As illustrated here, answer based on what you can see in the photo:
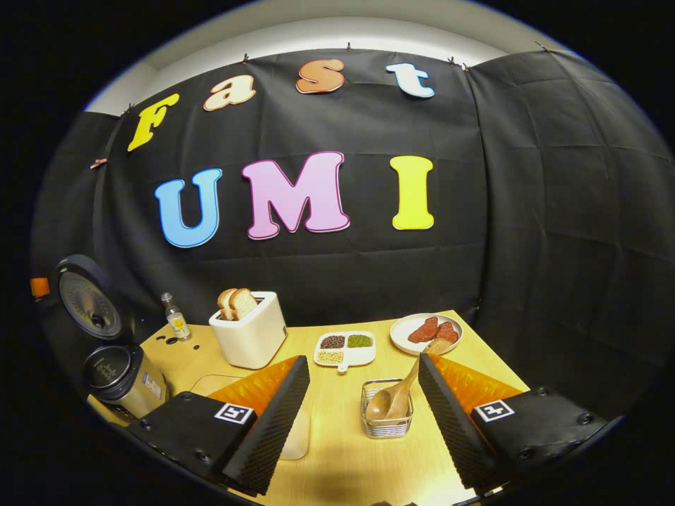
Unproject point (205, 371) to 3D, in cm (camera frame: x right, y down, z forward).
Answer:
(-37.6, 35.8, 45.5)

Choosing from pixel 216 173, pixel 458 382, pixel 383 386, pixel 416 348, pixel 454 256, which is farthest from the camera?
pixel 454 256

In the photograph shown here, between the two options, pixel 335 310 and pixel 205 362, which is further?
pixel 335 310

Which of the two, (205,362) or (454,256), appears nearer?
(205,362)

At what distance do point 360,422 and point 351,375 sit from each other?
0.497 ft

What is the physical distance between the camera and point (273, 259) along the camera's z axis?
2.472ft

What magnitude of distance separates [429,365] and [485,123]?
1230 mm

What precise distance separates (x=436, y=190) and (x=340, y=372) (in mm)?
777

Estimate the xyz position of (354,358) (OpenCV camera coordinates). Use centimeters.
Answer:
(3.6, 28.9, 49.3)

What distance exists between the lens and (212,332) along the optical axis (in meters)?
0.674

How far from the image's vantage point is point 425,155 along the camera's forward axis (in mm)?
764

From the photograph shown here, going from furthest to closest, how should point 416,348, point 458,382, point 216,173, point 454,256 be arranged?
point 454,256 > point 216,173 > point 416,348 > point 458,382

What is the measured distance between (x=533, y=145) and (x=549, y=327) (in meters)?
0.859

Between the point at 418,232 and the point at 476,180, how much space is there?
41.5 centimetres

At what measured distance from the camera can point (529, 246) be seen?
2.121 feet

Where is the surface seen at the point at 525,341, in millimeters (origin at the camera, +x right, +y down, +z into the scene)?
(770, 423, 618)

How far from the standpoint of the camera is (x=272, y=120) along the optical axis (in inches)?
25.87

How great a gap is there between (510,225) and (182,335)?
52.87 inches

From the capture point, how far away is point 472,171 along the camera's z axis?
0.800m

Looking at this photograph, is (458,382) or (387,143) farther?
(387,143)

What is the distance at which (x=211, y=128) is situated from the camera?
62.4cm

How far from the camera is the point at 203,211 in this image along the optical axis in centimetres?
68.0

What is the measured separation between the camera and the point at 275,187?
703 mm
